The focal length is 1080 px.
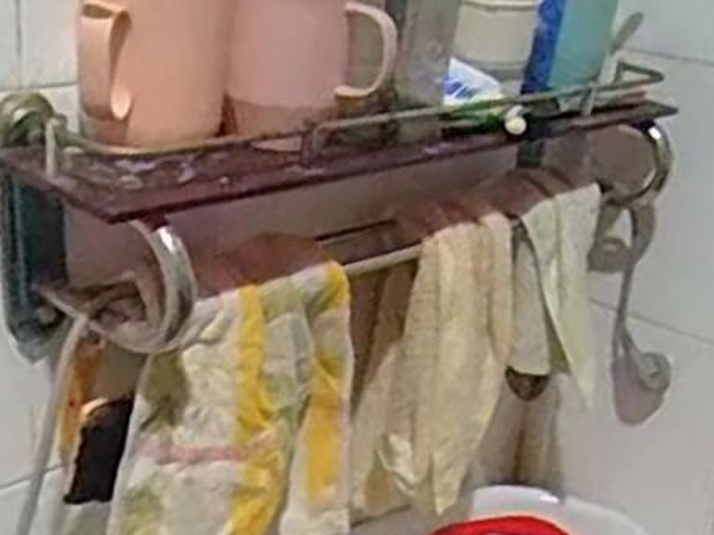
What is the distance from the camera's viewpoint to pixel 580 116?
834mm

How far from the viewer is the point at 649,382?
1023 mm

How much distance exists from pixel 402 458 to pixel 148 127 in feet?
1.099

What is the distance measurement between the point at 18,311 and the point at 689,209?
71.8 centimetres

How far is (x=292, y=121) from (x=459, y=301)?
226 millimetres

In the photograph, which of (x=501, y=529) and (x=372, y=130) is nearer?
(x=372, y=130)

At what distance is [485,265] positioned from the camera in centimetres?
80.9

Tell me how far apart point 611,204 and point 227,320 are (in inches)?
16.98

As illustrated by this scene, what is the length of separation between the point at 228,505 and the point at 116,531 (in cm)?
6.8

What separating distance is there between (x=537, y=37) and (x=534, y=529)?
0.512 meters

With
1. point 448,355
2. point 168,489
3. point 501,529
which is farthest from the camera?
point 501,529

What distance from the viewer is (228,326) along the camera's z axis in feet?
2.103

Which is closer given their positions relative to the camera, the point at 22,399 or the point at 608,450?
the point at 22,399

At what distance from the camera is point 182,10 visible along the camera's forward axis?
58.8 centimetres

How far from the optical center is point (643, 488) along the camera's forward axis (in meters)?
1.149

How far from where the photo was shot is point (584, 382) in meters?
0.891

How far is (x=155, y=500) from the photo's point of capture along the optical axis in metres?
0.641

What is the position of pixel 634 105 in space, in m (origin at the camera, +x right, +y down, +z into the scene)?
(0.233, -0.136, 0.913)

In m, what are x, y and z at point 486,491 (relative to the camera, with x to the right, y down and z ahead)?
(0.131, 0.226, 1.080)

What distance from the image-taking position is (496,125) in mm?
772

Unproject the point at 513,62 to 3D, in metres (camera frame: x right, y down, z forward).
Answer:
(0.115, -0.150, 0.799)

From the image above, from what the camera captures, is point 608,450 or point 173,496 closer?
point 173,496

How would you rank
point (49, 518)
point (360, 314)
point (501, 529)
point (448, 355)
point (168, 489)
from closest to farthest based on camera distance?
point (168, 489), point (49, 518), point (448, 355), point (360, 314), point (501, 529)
